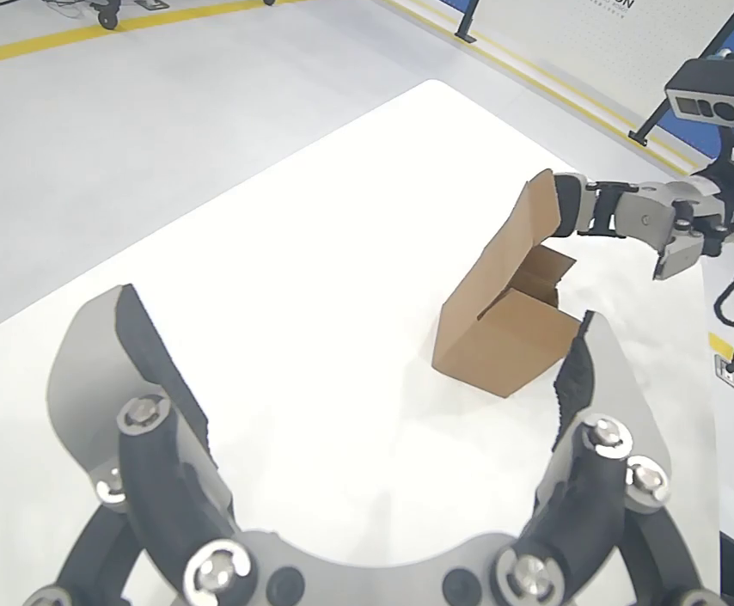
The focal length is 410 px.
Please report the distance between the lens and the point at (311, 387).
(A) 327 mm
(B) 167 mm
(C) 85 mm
(A)
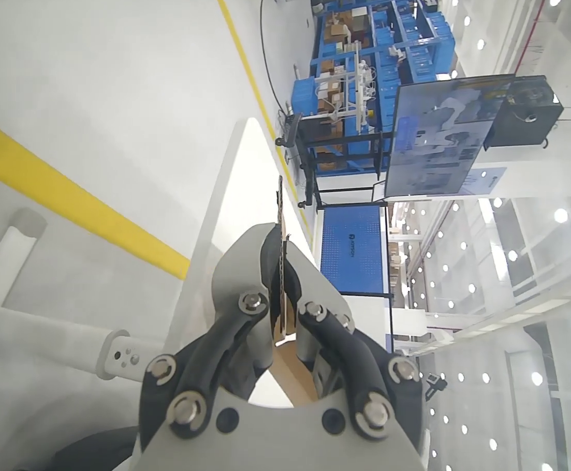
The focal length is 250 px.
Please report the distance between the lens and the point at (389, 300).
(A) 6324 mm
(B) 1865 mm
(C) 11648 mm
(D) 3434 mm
(D)
